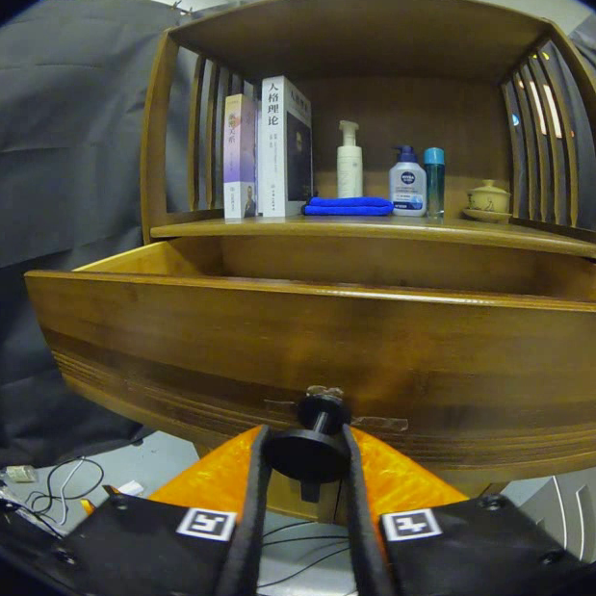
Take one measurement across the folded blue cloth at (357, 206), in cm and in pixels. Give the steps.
Physical size ≈ 13.7 cm
Edges: (303, 206), (394, 206)
Size in the image = 394 − 303 = 91 px
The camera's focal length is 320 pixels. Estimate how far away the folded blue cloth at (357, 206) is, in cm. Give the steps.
Depth = focal length × physical size ÷ size in the image = 320 × 13.7 ÷ 91 = 48.2 cm
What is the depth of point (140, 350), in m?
0.175
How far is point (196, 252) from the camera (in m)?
0.415
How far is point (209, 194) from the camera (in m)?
0.466
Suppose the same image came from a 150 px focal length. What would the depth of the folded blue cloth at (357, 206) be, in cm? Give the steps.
Depth = focal length × physical size ÷ size in the image = 150 × 13.7 ÷ 91 = 22.6 cm
